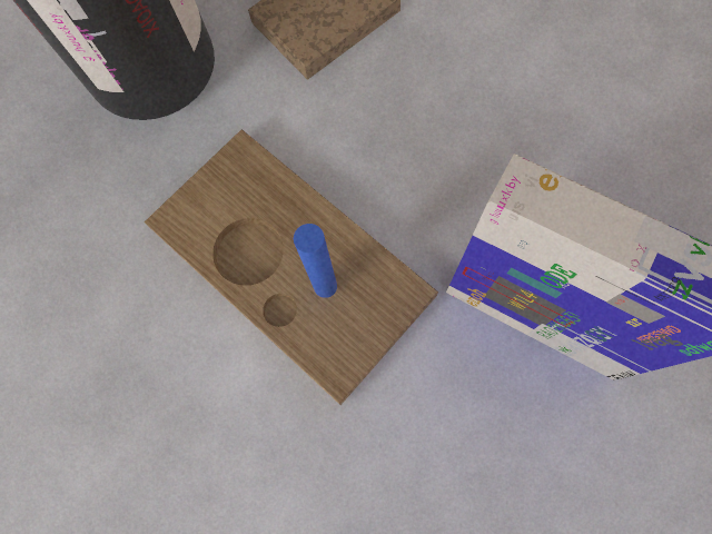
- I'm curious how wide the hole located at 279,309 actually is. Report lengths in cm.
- 1.7 cm
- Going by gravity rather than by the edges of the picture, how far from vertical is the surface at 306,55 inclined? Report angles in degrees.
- 89°
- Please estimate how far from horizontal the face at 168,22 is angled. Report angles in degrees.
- 90°
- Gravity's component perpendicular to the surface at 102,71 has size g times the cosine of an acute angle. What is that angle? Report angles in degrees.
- 90°
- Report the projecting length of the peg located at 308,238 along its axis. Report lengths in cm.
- 7.0 cm
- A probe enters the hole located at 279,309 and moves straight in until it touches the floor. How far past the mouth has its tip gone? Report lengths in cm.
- 0.5 cm
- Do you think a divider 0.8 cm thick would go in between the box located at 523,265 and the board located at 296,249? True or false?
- False
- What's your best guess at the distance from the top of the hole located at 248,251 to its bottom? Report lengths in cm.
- 0.7 cm
